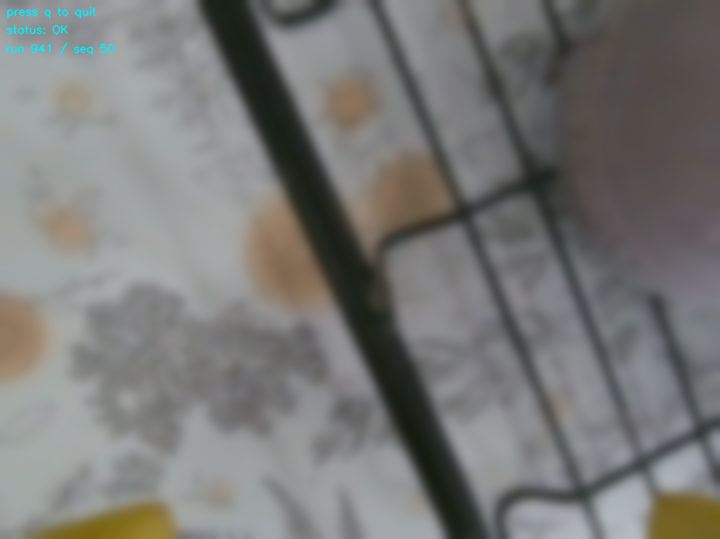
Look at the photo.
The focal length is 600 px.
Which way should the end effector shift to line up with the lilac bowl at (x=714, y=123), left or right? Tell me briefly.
For the lilac bowl at (x=714, y=123), it's right.
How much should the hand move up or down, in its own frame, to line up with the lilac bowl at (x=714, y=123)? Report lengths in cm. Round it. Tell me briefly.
Offset is 5 cm up.
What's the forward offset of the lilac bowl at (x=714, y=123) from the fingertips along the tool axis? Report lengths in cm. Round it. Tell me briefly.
About 8 cm, forward only.
